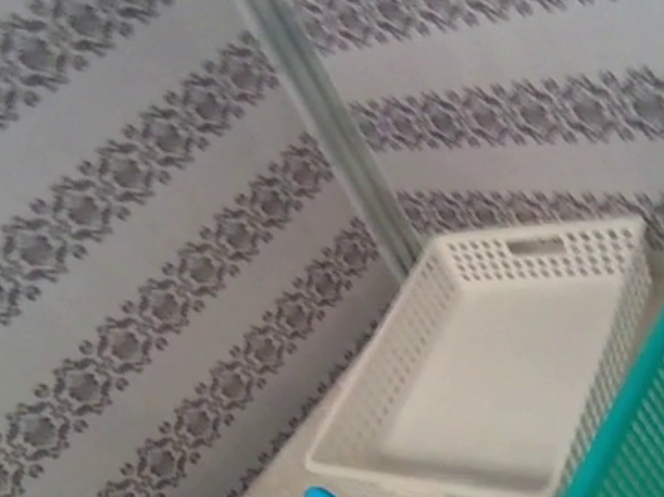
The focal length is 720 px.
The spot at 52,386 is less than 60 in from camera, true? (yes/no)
Yes.
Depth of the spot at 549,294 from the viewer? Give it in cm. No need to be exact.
80
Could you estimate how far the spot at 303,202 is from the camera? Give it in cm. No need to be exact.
91
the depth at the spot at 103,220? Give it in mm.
750
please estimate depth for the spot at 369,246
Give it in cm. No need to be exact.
99
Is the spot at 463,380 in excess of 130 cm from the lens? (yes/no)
No.
